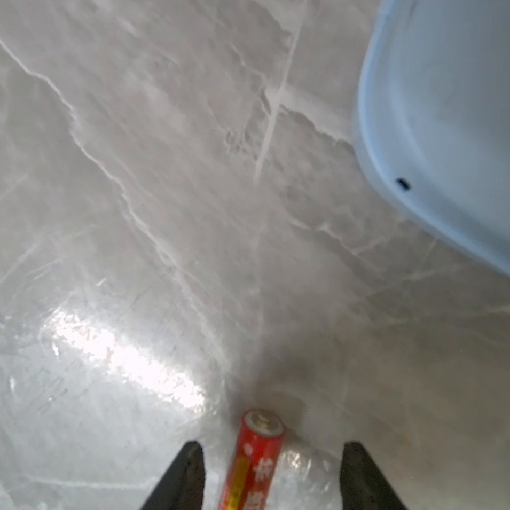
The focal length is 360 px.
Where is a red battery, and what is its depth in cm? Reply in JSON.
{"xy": [259, 441], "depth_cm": 10.0}
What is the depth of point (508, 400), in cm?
10.8
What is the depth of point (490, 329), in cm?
10.6
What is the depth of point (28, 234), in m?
0.111
